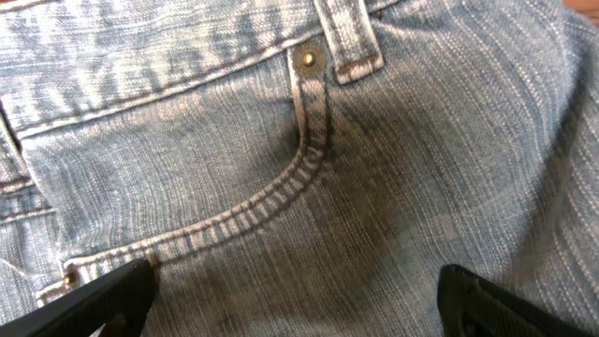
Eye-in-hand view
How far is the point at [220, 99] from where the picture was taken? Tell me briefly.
About 4.4 inches from the camera.
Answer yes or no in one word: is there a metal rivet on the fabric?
Yes
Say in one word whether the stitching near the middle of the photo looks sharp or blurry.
Sharp
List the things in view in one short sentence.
A faded blue denim garment fills the view, with two dark gripper fingers at the bottom and a bit of brown surface in the top corners.
